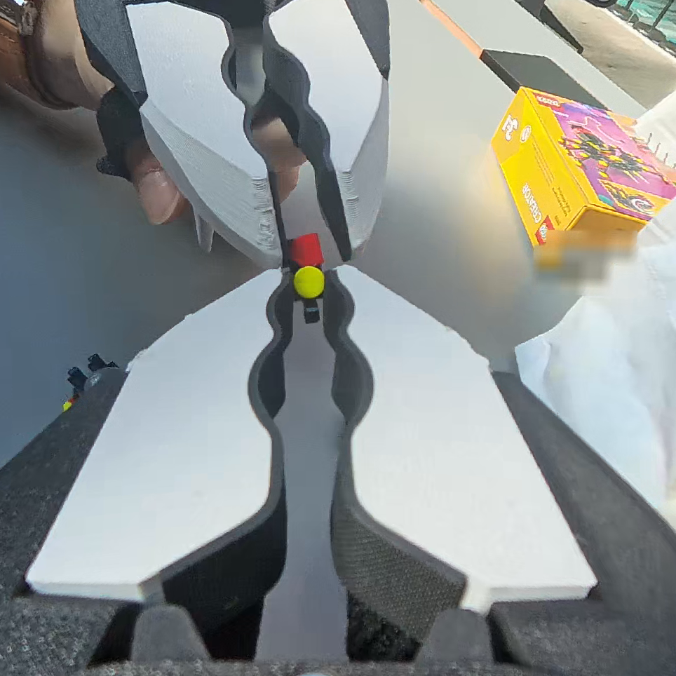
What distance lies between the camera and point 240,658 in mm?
164

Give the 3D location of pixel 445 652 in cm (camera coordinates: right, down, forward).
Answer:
(1.1, 3.1, 5.8)

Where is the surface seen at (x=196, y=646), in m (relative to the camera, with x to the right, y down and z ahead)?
(-0.014, 0.031, 0.057)

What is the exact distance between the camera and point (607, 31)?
144.85 inches

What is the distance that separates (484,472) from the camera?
3.09 inches

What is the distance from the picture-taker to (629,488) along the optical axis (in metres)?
0.078

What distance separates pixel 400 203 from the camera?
13.29 inches

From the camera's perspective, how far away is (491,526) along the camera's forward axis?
0.236ft

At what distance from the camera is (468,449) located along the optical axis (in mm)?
82

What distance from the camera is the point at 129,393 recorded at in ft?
0.289

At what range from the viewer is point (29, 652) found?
56 millimetres
